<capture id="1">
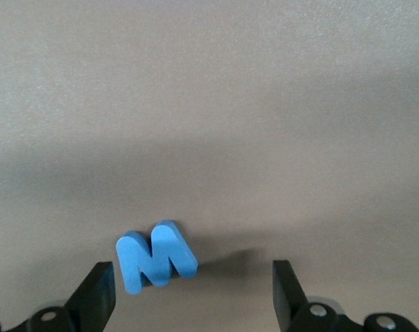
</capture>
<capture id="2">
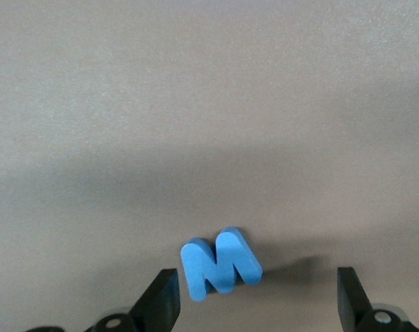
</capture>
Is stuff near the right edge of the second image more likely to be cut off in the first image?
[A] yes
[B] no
B
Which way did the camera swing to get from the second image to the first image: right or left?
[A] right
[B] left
A
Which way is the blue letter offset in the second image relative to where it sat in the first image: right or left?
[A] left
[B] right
B
